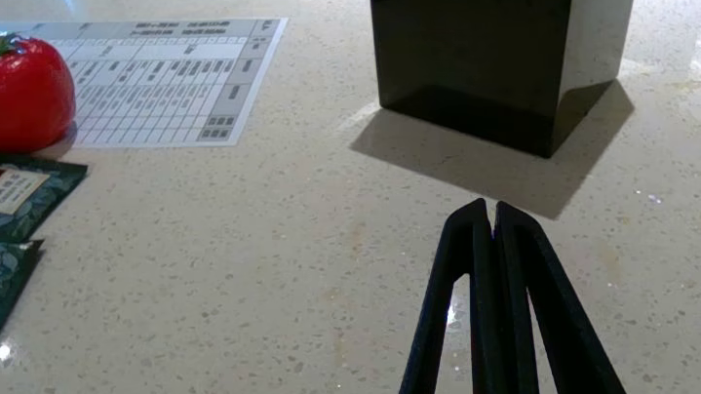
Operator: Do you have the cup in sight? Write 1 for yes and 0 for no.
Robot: 0
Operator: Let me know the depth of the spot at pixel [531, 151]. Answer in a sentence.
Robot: It's roughly 40.6 cm from the lens.
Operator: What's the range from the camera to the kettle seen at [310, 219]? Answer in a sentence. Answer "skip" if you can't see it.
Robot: skip
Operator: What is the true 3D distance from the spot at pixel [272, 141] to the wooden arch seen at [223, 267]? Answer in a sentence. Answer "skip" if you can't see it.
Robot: skip
